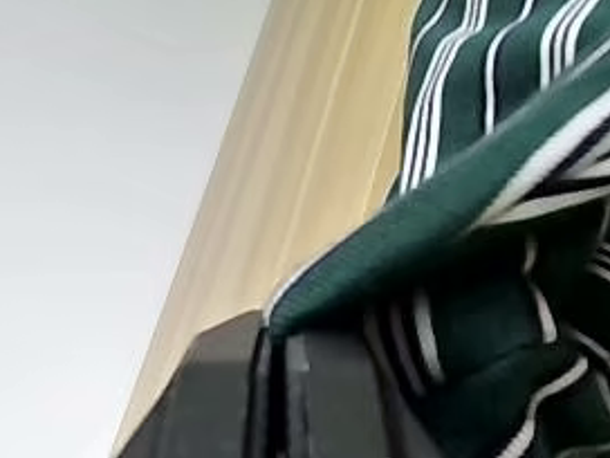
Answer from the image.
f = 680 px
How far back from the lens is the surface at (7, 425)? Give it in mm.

About 632 millimetres.

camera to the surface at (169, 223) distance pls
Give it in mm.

About 742 millimetres.

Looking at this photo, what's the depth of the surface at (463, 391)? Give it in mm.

About 84 millimetres.

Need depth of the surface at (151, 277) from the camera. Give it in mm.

About 723 millimetres.

